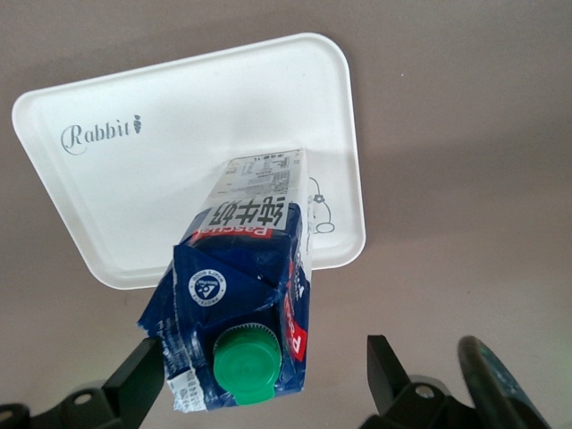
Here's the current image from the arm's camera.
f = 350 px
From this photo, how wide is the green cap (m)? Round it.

~0.03 m

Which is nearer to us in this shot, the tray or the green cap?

the green cap

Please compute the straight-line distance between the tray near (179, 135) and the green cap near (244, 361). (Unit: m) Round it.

~0.23 m

